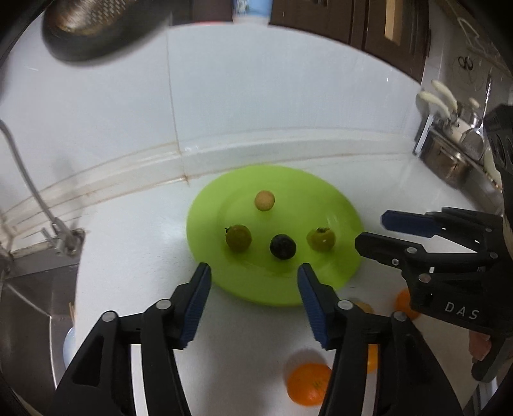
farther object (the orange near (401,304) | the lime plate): The lime plate.
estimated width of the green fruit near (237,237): 1 inch.
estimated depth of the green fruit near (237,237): 8 inches.
